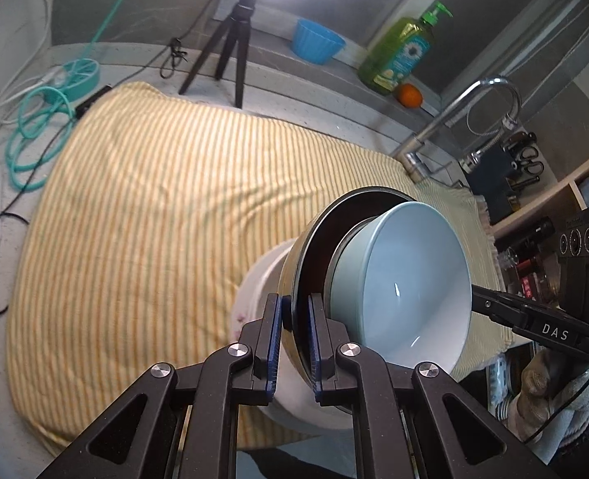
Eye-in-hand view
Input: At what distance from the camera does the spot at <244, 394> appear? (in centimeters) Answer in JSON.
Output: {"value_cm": 6.7}
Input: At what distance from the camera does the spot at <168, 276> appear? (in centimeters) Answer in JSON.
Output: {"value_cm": 20.9}
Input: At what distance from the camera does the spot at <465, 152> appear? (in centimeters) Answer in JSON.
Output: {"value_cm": 65.5}
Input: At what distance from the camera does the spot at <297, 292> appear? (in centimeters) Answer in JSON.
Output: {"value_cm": 11.7}
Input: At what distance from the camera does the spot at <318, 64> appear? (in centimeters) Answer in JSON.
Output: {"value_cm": 43.7}
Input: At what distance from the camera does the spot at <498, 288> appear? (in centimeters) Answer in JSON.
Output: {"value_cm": 49.1}
